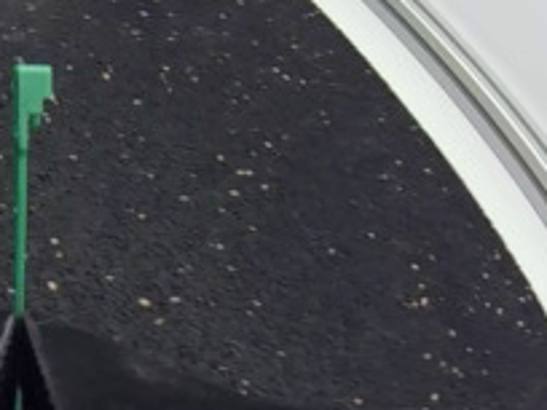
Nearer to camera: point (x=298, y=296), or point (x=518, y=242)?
point (x=298, y=296)

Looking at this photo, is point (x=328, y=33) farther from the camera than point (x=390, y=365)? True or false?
true

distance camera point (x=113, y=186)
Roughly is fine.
about 416 mm

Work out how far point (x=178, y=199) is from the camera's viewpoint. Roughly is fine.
about 427 mm

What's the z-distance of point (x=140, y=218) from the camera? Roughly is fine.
about 409 mm

